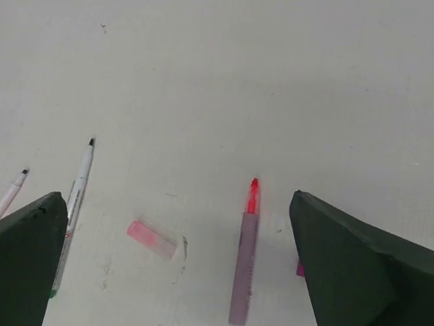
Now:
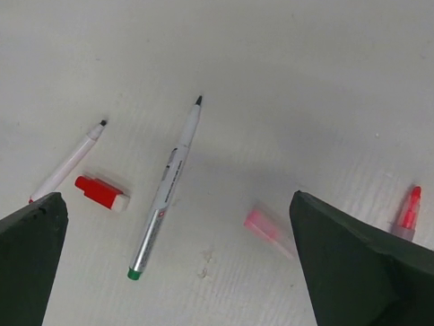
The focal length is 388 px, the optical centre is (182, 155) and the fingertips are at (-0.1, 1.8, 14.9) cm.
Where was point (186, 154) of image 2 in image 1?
[83, 186]
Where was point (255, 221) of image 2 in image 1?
[137, 230]
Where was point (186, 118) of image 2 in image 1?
[82, 156]
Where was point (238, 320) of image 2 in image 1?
[135, 322]
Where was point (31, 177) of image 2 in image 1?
out of view
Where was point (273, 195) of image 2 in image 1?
[152, 206]
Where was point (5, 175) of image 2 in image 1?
out of view
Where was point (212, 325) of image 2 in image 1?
out of view
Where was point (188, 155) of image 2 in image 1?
[86, 186]
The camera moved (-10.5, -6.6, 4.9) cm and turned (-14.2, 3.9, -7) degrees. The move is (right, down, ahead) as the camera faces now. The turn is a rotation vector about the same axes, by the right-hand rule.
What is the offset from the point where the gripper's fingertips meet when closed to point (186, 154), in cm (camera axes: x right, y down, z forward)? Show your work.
Match in image 1: (83, 186)
Lens distortion: small
Corrected for the turn = (83, 186) rotated by (14.2, -3.9, 7) degrees = (55, 74)
Parallax in x = 55 - 186 = -131 px
Pixels from centre = 55 - 182 = -127 px
Depth = (focal length * move right - pixels from centre * move ahead) / parallax = (388 * (-10.5) - (-127) * 4.9) / (-131) = (-4074 - (-622.3)) / (-131) = -3451.7 / (-131) = 26.3 cm
Right of the camera = (x - centre x) * depth / focal length = (186 - 182) * 26.3 / 388 = 0.3 cm
Down from the camera = (y - centre y) * depth / focal length = (154 - 155) * 26.3 / 388 = -0.1 cm
From the fingertips = (right, down, depth) - fingertips = (0.3, -0.1, 26.3) - (-0.1, 1.8, 14.9) = (0.4, -1.9, 11.4) cm
Between the fingers? no
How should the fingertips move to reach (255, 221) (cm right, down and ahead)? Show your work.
Match in image 1: (137, 230)
Lens distortion: small
Corrected for the turn = (137, 230) rotated by (14.2, -3.9, 7) degrees = (108, 126)
Parallax in x = 108 - 255 = -147 px
Pixels from centre = 108 - 182 = -74 px
Depth = (focal length * move right - pixels from centre * move ahead) / parallax = (388 * (-10.5) - (-74) * 4.9) / (-147) = (-4074 - (-362.6)) / (-147) = -3711.4 / (-147) = 25.2 cm
Right of the camera = (x - centre x) * depth / focal length = (255 - 182) * 25.2 / 388 = 4.7 cm
Down from the camera = (y - centre y) * depth / focal length = (221 - 155) * 25.2 / 388 = 4.3 cm
From the fingertips = (right, down, depth) - fingertips = (4.7, 4.3, 25.2) - (-0.1, 1.8, 14.9) = (4.8, 2.5, 10.3) cm
Between the fingers? no
